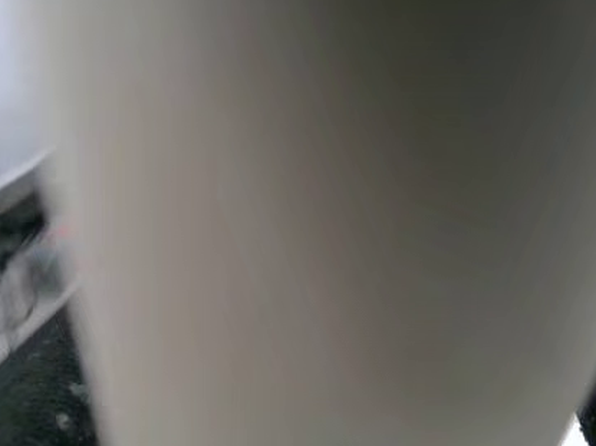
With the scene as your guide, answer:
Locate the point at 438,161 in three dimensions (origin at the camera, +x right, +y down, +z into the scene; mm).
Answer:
(15, -6, 61)

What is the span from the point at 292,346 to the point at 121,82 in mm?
40

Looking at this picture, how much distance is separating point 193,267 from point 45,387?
0.021 m

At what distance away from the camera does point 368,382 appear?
62 mm

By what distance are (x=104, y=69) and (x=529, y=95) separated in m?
0.050

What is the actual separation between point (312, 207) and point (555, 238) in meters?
0.026

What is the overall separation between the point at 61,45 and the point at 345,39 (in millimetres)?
38

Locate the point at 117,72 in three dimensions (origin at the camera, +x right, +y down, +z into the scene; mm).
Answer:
(-22, -19, 74)

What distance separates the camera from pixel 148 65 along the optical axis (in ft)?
0.234

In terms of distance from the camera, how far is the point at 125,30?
0.235 feet

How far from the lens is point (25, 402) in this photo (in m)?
0.061

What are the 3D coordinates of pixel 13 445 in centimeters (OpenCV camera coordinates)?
(-2.9, 2.3, 5.8)

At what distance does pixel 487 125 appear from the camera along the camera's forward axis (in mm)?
61

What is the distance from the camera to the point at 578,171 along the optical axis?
0.198 ft

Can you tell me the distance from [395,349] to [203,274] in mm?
22

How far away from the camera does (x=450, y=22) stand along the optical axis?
5.6 centimetres

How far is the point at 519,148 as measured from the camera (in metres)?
0.062

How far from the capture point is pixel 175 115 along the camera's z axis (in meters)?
0.071
